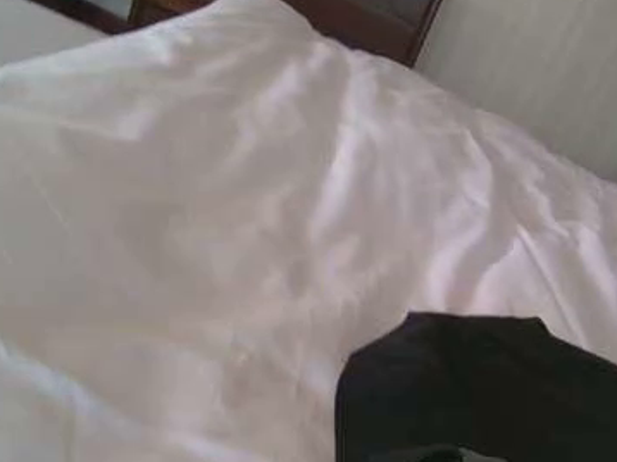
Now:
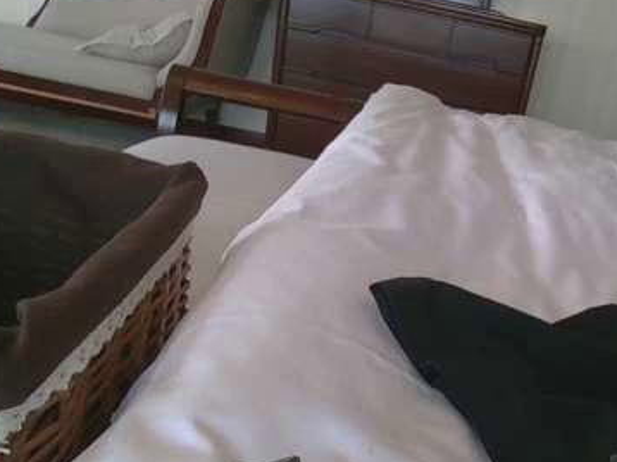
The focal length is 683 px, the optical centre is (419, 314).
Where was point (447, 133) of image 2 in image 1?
[293, 56]
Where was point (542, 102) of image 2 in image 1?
[434, 60]
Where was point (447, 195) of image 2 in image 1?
[238, 118]
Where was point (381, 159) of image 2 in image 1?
[173, 58]
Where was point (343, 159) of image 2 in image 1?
[124, 47]
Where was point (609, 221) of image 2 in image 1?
[426, 188]
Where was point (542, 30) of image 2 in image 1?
out of view
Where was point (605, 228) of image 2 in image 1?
[419, 195]
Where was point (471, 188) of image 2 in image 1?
[277, 117]
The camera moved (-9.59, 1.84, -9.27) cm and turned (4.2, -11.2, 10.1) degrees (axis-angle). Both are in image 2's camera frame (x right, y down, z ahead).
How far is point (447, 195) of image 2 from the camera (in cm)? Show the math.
Match in image 1: (238, 118)
Lens distortion: small
Without the rotation = (238, 118) rotated by (-4.2, 11.2, -10.1) degrees = (351, 198)
Shift in x = 351 - 447 = -96 px
Pixels from centre = 351 - 419 = -68 px
Depth = (focal length × move right - pixels from centre × move ahead) / shift = (683 × (-9.59) - (-68) × (-9.27)) / (-96) = (-6549.97 - 630.36) / (-96) = -7180.33 / (-96) = 74.8 cm
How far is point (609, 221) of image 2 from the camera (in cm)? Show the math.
Match in image 1: (426, 188)
Lens distortion: small
Without the rotation = (426, 188) rotated by (-4.2, 11.2, -10.1) degrees = (542, 226)
Shift in x = 542 - 609 = -67 px
Pixels from centre = 542 - 419 = 123 px
Depth = (focal length × move right - pixels from centre × move ahead) / shift = (683 × (-9.59) - 123 × (-9.27)) / (-67) = (-6549.97 - (-1140.21)) / (-67) = -5409.76 / (-67) = 80.7 cm
